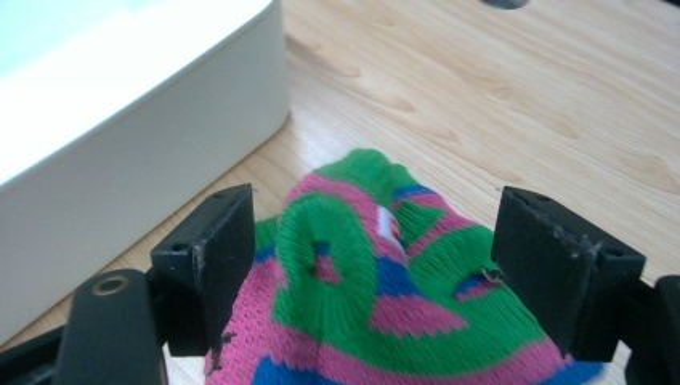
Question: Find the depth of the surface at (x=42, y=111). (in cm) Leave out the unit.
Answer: 23.9

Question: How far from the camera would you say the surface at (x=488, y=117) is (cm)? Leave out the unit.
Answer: 24.4

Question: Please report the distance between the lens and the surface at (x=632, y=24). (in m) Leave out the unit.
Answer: 0.292

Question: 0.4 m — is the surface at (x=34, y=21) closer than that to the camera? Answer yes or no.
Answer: yes

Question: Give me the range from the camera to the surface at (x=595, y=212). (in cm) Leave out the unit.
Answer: 21.1

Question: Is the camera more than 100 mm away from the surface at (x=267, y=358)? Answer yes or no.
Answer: yes

